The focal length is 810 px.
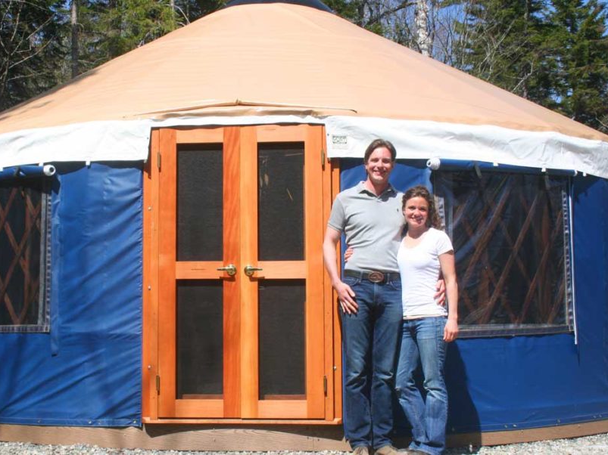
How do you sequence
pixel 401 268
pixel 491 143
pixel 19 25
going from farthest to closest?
1. pixel 19 25
2. pixel 491 143
3. pixel 401 268

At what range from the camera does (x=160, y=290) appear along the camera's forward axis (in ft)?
12.2

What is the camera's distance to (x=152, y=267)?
147 inches

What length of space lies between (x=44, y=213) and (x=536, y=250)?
247cm

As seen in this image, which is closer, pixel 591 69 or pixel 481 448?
pixel 481 448

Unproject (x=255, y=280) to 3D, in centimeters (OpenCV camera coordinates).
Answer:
(-22, 25, 370)

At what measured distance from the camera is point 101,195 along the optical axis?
12.7ft

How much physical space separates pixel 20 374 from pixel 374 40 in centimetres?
309

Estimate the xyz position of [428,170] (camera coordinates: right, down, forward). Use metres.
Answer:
(0.60, -0.27, 3.88)

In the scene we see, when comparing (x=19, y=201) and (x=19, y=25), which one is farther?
(x=19, y=25)

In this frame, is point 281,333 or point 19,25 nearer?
point 281,333

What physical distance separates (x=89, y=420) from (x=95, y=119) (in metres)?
1.45

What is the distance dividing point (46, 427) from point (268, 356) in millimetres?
1151

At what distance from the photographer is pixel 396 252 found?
11.1ft

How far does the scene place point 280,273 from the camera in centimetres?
370

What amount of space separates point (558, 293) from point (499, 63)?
12.6 m

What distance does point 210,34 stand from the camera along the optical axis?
203 inches

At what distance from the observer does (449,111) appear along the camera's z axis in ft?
13.4

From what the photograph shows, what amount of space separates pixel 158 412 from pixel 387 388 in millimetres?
1056

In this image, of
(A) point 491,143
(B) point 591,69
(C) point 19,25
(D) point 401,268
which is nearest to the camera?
(D) point 401,268

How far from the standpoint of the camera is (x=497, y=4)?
647 inches

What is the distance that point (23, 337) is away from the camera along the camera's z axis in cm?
395

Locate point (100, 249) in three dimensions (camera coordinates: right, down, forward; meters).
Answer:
(-0.98, 0.11, 3.86)
